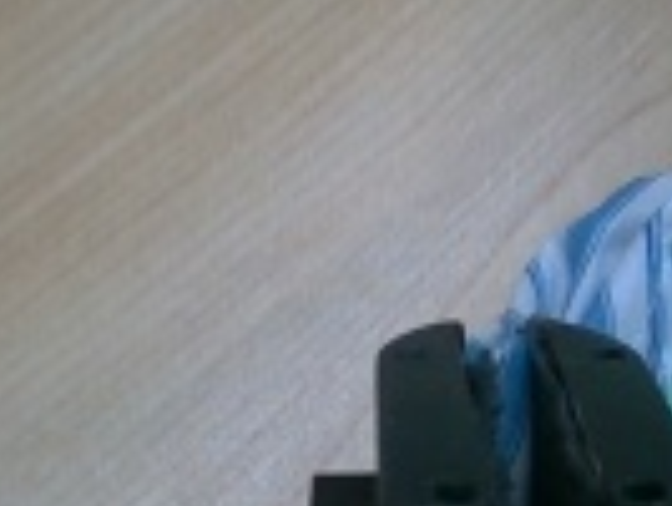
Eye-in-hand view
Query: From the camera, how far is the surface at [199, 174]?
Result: about 0.155 m
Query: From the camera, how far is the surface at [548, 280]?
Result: about 0.101 m
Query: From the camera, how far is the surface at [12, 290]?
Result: about 0.147 m
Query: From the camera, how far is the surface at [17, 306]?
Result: about 0.146 m
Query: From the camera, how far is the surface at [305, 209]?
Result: about 0.154 m
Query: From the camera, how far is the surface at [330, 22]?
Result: about 0.166 m
